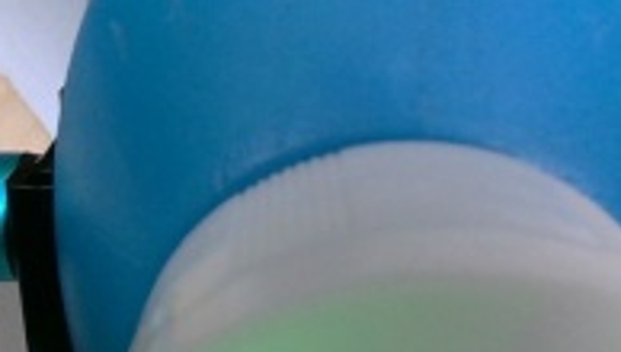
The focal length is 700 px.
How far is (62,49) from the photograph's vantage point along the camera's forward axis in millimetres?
357

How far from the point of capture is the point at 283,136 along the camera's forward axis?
77 mm

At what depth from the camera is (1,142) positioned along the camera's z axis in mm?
380

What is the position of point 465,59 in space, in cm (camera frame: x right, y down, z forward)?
(1.7, -1.3, 7.7)

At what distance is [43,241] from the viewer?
0.331 feet

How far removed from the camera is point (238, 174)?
77mm

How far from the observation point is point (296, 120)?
0.077 meters

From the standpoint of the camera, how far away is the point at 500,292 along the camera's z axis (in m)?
0.057

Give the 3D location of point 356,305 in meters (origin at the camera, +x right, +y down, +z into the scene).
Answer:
(0.004, 0.010, 0.057)

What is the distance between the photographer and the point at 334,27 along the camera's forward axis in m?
0.078

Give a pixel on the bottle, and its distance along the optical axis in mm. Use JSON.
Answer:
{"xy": [379, 40], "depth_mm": 77}
